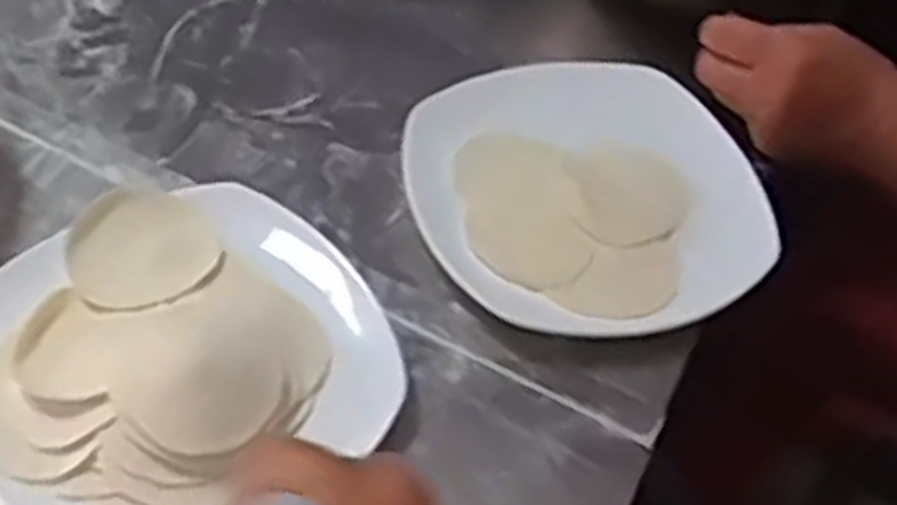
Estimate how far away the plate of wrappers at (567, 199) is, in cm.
56.3
